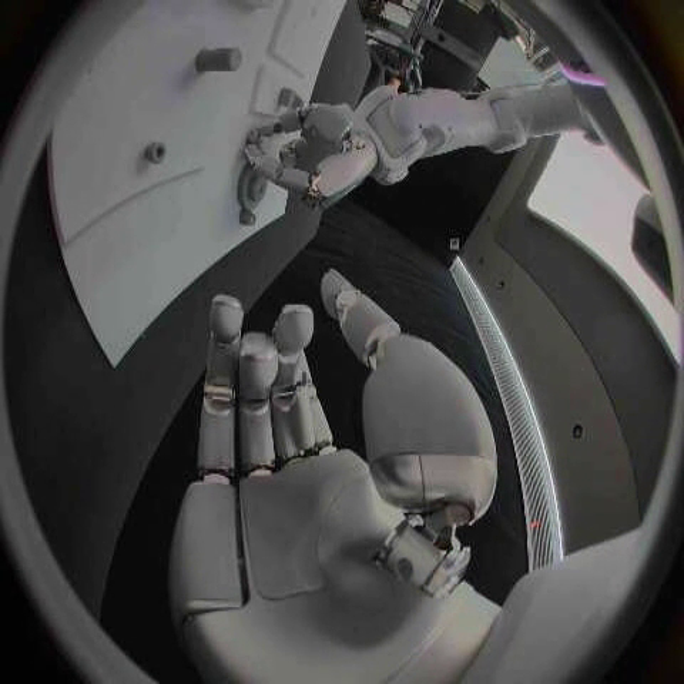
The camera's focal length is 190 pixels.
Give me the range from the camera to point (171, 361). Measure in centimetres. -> Close to 21.0 centimetres.
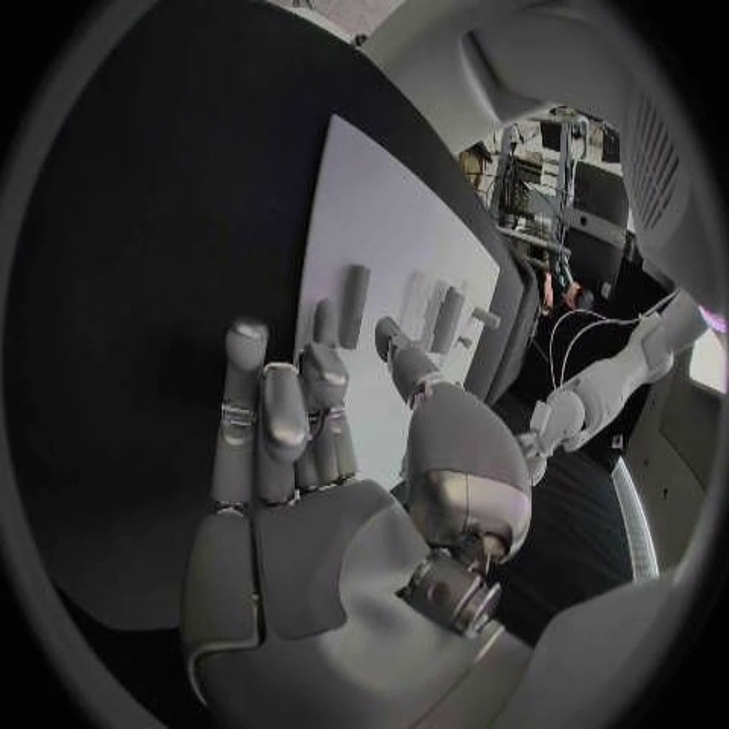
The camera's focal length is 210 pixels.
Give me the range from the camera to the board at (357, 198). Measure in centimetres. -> Close to 13.1 centimetres.
